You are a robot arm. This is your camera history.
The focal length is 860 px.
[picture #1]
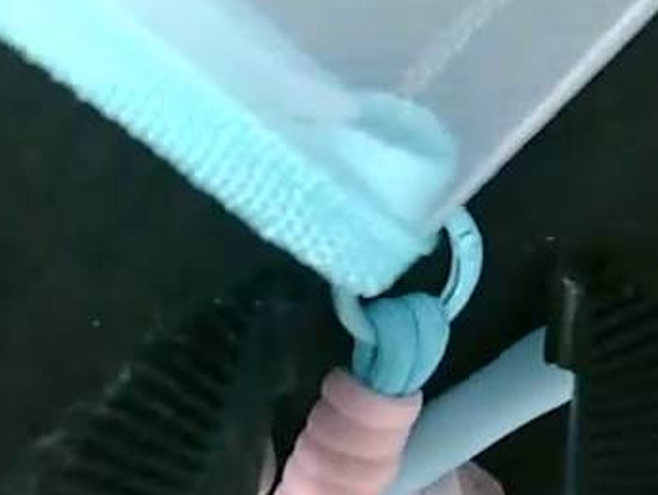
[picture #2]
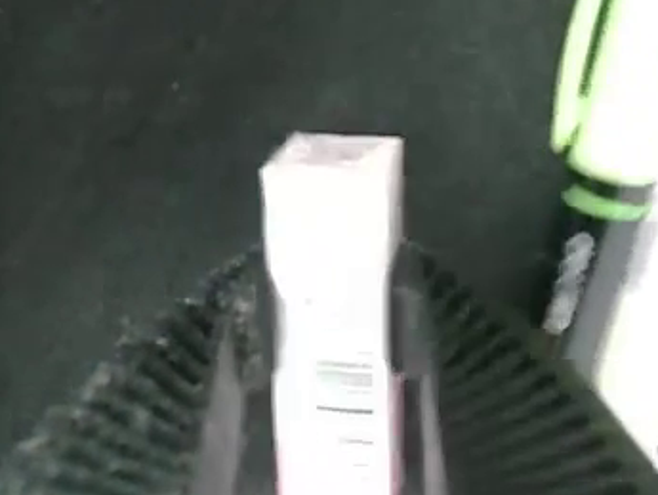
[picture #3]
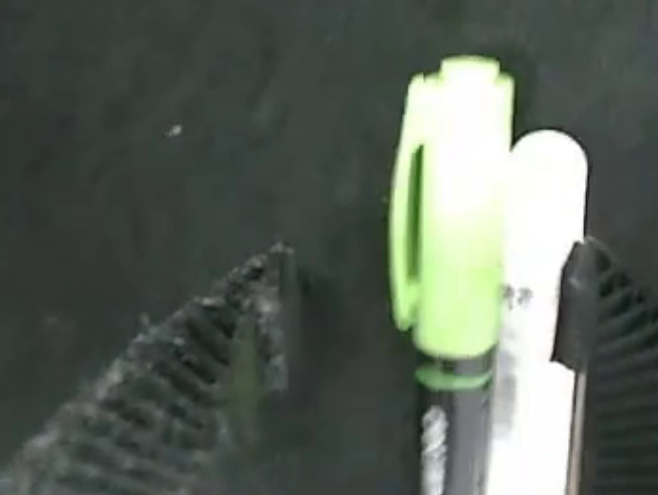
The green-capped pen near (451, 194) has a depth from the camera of 4.7 in.
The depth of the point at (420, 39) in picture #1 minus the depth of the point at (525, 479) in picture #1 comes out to -1.7 in.
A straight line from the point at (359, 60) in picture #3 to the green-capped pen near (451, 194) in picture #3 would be 0.9 in long.
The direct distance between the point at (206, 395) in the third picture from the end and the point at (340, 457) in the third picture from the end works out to 1.2 in.
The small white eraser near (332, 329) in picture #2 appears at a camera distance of 5.0 in.
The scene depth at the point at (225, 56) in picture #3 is 4.9 in.
